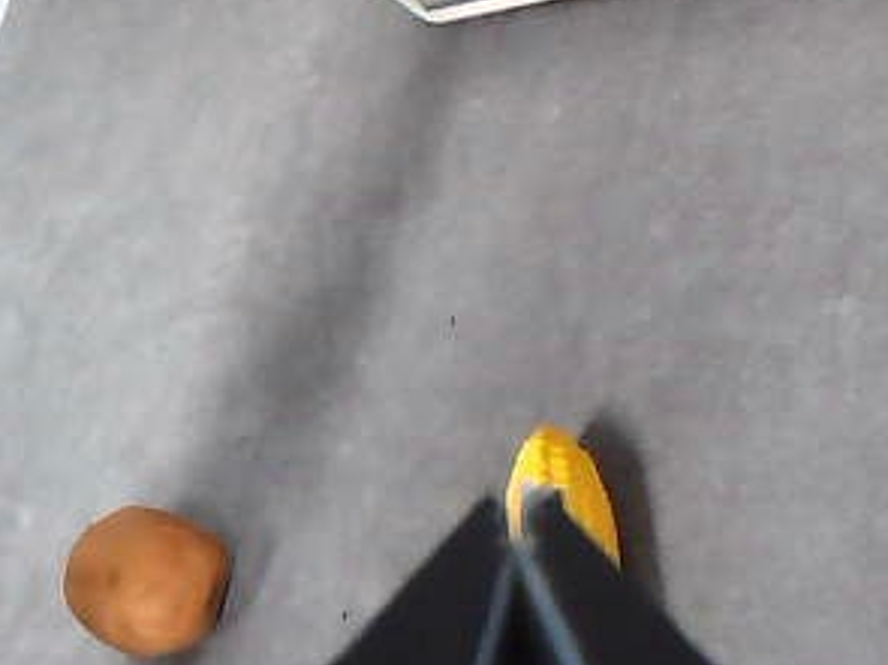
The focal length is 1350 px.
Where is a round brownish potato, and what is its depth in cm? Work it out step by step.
Location: (149, 576)
Edge pixels: (72, 557), (220, 607)
Apparent size = √((220 - 72)² + (607 - 557)²) = 156 px
Actual size ≈ 7.0 cm
Distance from the camera = focal length × actual size / apparent size = 1350 × 7.0 / 156 = 60.6 cm
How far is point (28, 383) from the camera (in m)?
0.81
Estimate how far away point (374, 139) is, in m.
0.70
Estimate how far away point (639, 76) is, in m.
0.59
